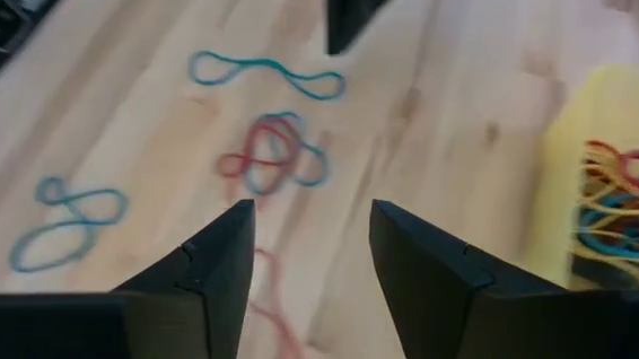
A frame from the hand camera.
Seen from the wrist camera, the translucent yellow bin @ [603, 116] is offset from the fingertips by 22.0 cm right.
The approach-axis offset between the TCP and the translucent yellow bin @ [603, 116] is 16.0 cm.
